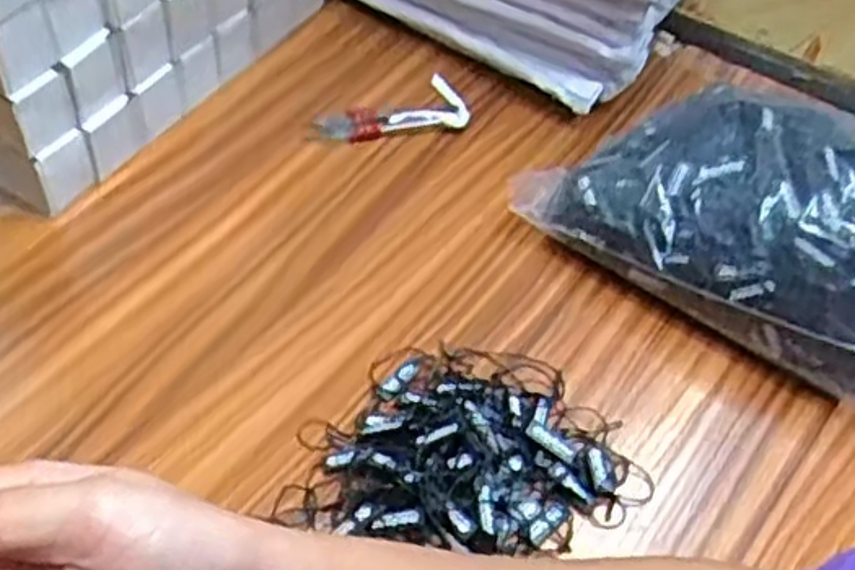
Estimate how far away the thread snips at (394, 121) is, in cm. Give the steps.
Endpoints: (312, 127), (470, 109)
True size: about 10.5 cm
Apparent size = sqrt((470 - 312)^2 + (127 - 109)^2) = 159 px
Focal length: about 990 px
Distance from the camera = focal length * true size / apparent size = 990 * 10.5 / 159 = 65.4 cm
